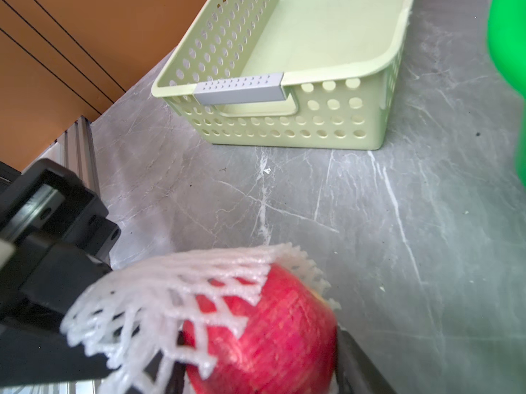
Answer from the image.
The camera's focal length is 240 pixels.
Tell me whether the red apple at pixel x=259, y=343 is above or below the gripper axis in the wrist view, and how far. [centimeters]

Up by 1.9 cm.

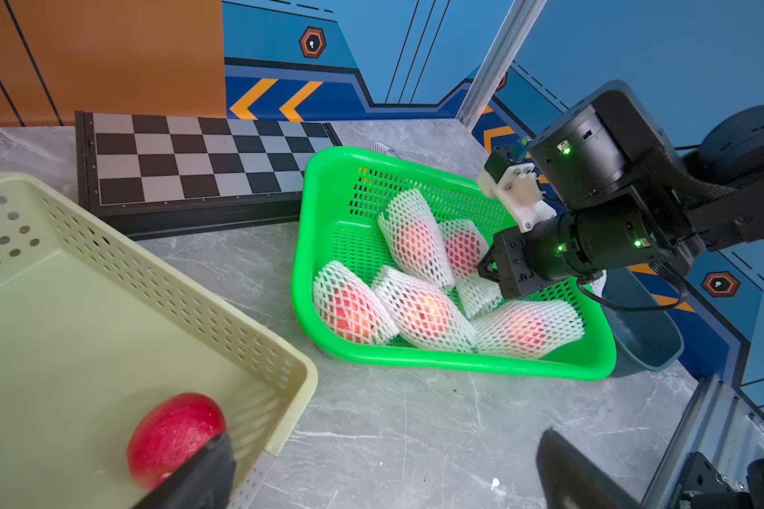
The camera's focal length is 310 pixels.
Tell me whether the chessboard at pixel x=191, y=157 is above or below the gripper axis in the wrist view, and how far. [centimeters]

Up by 3.2 cm.

